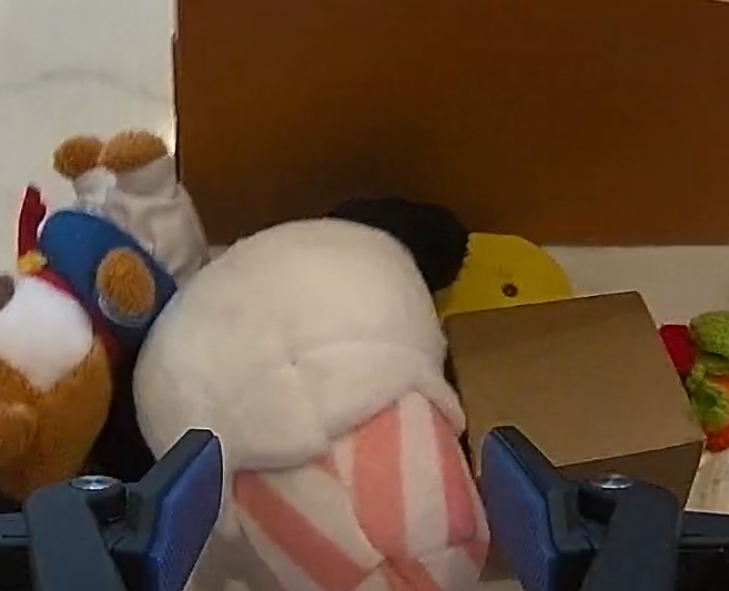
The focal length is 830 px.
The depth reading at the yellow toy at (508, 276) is 27.6 centimetres.
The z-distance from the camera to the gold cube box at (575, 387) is 20.9 centimetres.
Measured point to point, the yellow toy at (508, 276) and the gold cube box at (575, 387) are 7.4 centimetres apart.
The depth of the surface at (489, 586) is 24.2 centimetres.
